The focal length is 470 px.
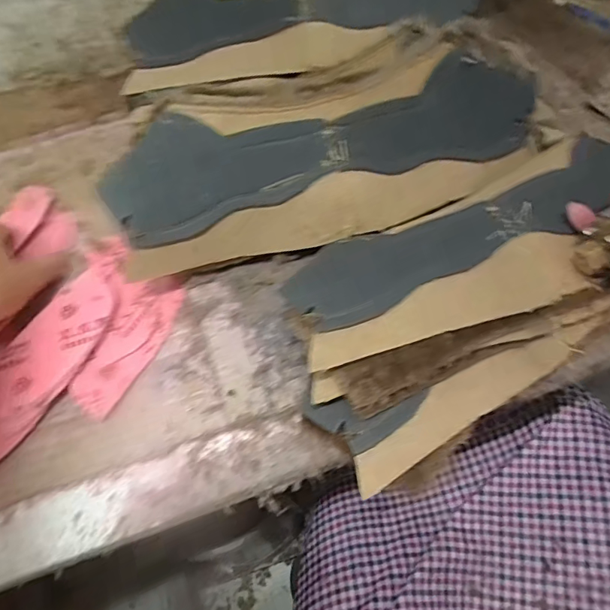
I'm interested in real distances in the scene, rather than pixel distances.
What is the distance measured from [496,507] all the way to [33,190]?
565mm

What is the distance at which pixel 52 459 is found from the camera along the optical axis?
0.33m

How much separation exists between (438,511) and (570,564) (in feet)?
0.41

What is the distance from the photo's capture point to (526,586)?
0.44 metres

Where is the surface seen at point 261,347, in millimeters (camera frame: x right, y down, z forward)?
(-33, 32, 359)

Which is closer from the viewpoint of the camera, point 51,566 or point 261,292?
point 51,566

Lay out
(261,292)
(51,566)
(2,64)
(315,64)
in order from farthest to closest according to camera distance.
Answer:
(2,64)
(315,64)
(261,292)
(51,566)

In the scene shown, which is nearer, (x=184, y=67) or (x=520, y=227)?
(x=520, y=227)

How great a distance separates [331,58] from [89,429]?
0.37 m

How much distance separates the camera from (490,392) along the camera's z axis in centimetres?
31.3

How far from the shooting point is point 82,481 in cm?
32.4

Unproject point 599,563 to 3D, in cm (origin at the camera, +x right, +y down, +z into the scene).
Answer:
(26.0, 22.9, 41.6)

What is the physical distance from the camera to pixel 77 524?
12.19 inches

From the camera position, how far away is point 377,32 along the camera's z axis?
416mm

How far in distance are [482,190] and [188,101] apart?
9.44 inches

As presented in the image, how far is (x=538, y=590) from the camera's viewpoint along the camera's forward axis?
43.2cm

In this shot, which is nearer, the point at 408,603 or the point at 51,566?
the point at 51,566

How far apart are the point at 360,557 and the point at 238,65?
501mm

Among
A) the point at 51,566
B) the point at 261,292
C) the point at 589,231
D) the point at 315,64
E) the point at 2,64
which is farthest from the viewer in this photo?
the point at 2,64

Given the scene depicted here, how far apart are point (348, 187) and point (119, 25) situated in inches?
12.38

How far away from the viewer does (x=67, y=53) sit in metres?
0.48

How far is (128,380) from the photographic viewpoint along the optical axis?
0.35 meters

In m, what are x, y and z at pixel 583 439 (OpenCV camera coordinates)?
(0.276, 0.134, 0.466)
